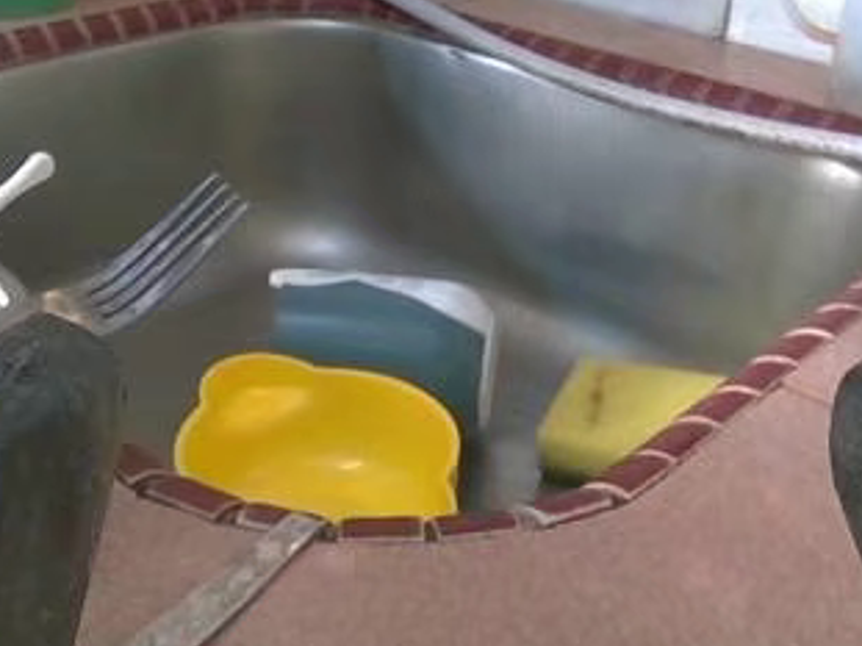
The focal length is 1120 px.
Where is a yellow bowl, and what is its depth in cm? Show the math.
Position in the image: (281, 431)
Edge pixels: (189, 416), (456, 464)
Size in the image = √((456 − 189)² + (464 − 416)²) = 271 px
True size ≈ 10.6 cm
Distance from the camera = focal length × true size ÷ size in the image = 1120 × 10.6 ÷ 271 = 43.8 cm
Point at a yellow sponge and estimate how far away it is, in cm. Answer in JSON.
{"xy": [613, 403], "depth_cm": 49.9}
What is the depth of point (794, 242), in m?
0.46
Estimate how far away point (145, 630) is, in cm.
19.8
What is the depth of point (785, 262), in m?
0.46
